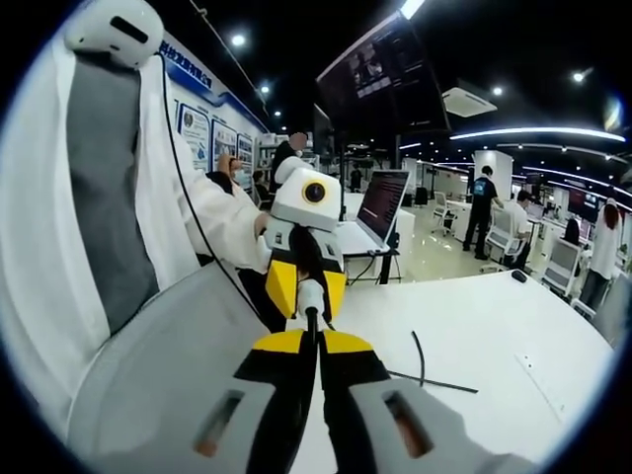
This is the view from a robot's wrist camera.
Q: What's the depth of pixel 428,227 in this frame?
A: 438.6 cm
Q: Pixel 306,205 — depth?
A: 23.7 cm
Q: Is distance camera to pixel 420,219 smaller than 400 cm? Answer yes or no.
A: no
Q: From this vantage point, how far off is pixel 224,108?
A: 242.1 cm
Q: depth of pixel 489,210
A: 236.8 cm
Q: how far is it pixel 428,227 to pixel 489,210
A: 202.6 cm
